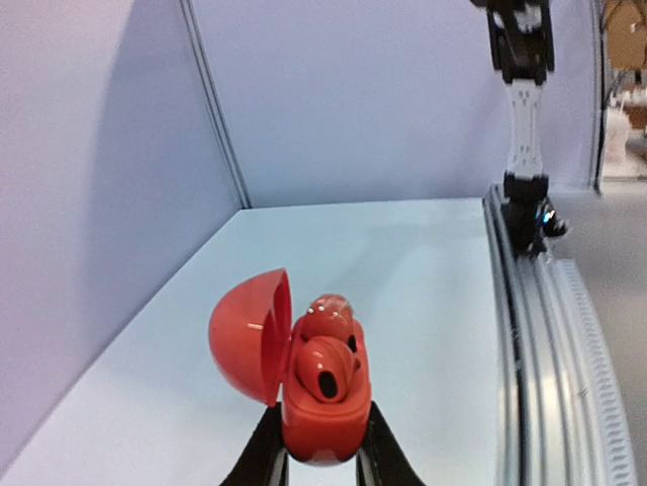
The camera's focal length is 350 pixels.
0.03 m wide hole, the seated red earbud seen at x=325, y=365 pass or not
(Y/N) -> Y
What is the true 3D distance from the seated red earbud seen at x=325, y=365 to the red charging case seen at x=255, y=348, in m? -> 0.017 m
